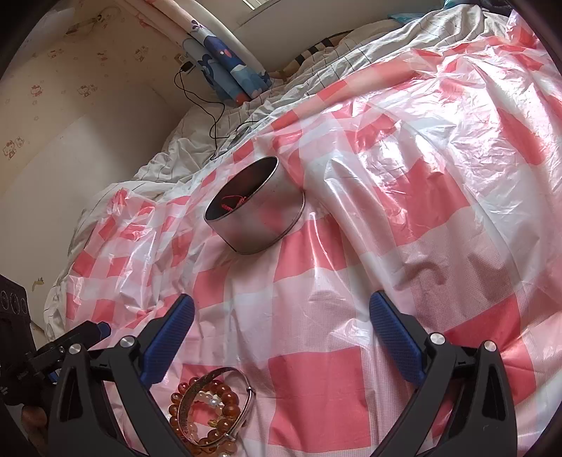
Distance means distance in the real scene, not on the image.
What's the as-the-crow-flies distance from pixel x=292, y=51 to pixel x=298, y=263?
About 1036 mm.

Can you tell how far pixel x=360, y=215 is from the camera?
About 131 mm.

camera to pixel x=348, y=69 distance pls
About 456 mm.

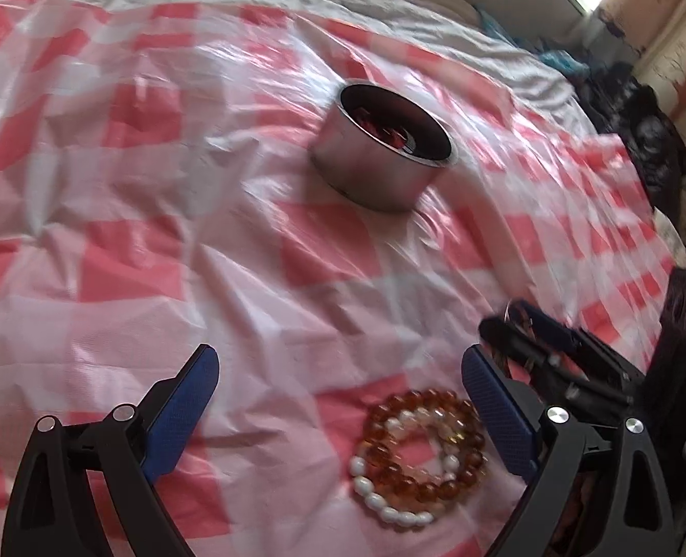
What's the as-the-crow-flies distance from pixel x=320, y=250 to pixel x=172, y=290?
About 81 mm.

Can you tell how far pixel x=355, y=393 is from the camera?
About 148 mm.

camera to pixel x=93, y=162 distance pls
About 139 mm.

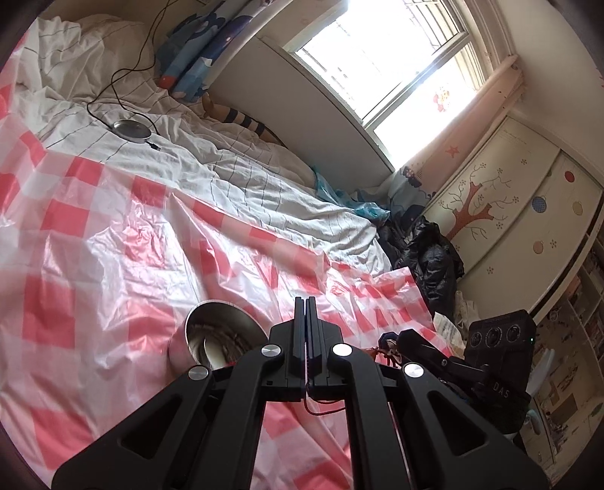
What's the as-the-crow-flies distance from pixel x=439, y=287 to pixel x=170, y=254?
About 969 mm.

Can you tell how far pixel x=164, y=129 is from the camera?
About 481 mm.

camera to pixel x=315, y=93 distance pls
About 918 mm.

